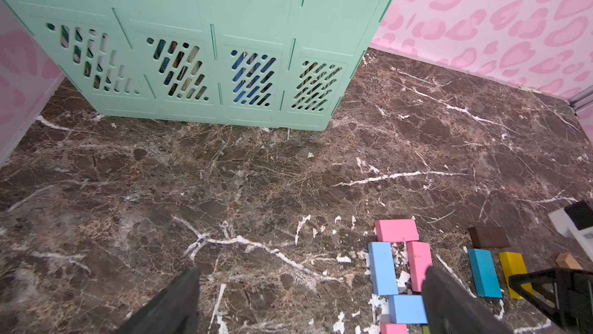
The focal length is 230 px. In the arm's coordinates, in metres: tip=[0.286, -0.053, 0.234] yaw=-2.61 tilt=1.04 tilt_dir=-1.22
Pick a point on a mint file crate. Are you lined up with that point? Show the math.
Mint file crate: pixel (228, 33)
Where the gripper would land, going straight down: (259, 292)
Gap right in the picture ≈ -0.069 m
Gap up in the picture ≈ 0.206 m
Picture right, in the arm's axes = (cos(yaw), sin(yaw)) = (cos(-2.61), sin(-2.61)) = (-0.862, -0.507)
Picture up, in the arm's axes = (-sin(yaw), cos(yaw)) = (0.507, -0.862)
Move = gap right × picture right + gap up × picture up = -0.069 × (-0.862, -0.507) + 0.206 × (0.507, -0.862) = (0.164, -0.143) m
Target = tip + move = (0.286, -0.053) + (0.164, -0.143) = (0.450, -0.196) m
Distance to move = √(0.164² + (-0.143)²) = 0.218 m
Lined up (within 0.02 m)? 0.218 ≥ 0.02, so no
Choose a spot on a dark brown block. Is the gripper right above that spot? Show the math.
Dark brown block: pixel (489, 237)
Where the gripper would land, going straight down: (259, 292)
Gap right in the picture ≈ 0.362 m
Gap up in the picture ≈ 0.071 m
Picture right, in the arm's axes = (cos(yaw), sin(yaw)) = (cos(-2.61), sin(-2.61)) = (-0.862, -0.507)
Picture up, in the arm's axes = (-sin(yaw), cos(yaw)) = (0.507, -0.862)
Move = gap right × picture right + gap up × picture up = 0.362 × (-0.862, -0.507) + 0.071 × (0.507, -0.862) = (-0.276, -0.245) m
Target = tip + move = (0.286, -0.053) + (-0.276, -0.245) = (0.010, -0.298) m
Distance to move = √((-0.276)² + (-0.245)²) = 0.369 m
Lined up (within 0.02 m)? 0.369 ≥ 0.02, so no
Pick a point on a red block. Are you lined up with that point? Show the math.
Red block: pixel (392, 230)
Where the gripper would land, going straight down: (259, 292)
Gap right in the picture ≈ 0.180 m
Gap up in the picture ≈ 0.072 m
Picture right, in the arm's axes = (cos(yaw), sin(yaw)) = (cos(-2.61), sin(-2.61)) = (-0.862, -0.507)
Picture up, in the arm's axes = (-sin(yaw), cos(yaw)) = (0.507, -0.862)
Move = gap right × picture right + gap up × picture up = 0.180 × (-0.862, -0.507) + 0.072 × (0.507, -0.862) = (-0.119, -0.153) m
Target = tip + move = (0.286, -0.053) + (-0.119, -0.153) = (0.167, -0.206) m
Distance to move = √((-0.119)² + (-0.153)²) = 0.194 m
Lined up (within 0.02 m)? 0.194 ≥ 0.02, so no
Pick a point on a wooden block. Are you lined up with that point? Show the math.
Wooden block: pixel (487, 282)
Where the gripper would land, going straight down: (259, 292)
Gap right in the picture ≈ 0.324 m
Gap up in the picture ≈ 0.010 m
Picture right, in the arm's axes = (cos(yaw), sin(yaw)) = (cos(-2.61), sin(-2.61)) = (-0.862, -0.507)
Picture up, in the arm's axes = (-sin(yaw), cos(yaw)) = (0.507, -0.862)
Move = gap right × picture right + gap up × picture up = 0.324 × (-0.862, -0.507) + 0.010 × (0.507, -0.862) = (-0.274, -0.173) m
Target = tip + move = (0.286, -0.053) + (-0.274, -0.173) = (0.012, -0.226) m
Distance to move = √((-0.274)² + (-0.173)²) = 0.324 m
Lined up (within 0.02 m)? 0.324 ≥ 0.02, so no
